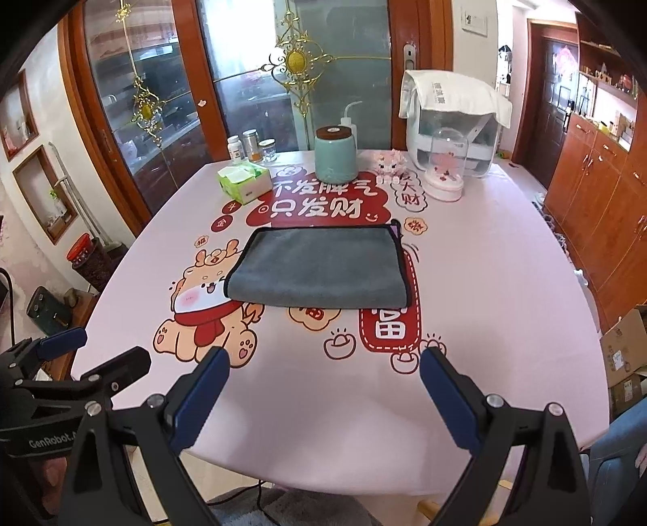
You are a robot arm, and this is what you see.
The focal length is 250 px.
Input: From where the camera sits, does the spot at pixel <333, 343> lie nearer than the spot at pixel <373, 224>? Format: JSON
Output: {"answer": true}
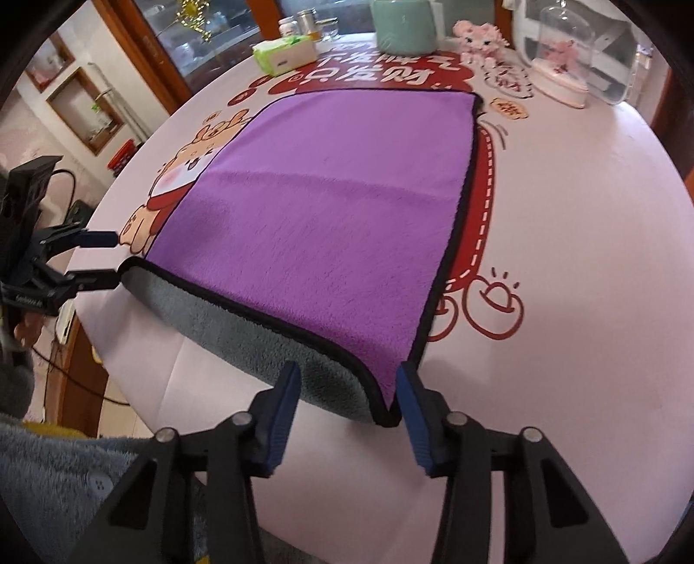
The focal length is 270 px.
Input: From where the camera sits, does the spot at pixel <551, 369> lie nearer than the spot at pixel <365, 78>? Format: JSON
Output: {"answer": true}
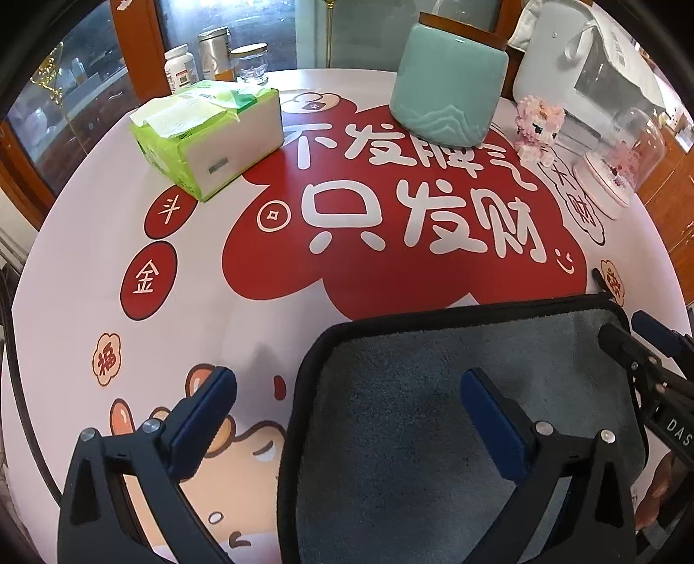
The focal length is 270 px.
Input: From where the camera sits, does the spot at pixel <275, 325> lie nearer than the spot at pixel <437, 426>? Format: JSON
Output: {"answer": false}
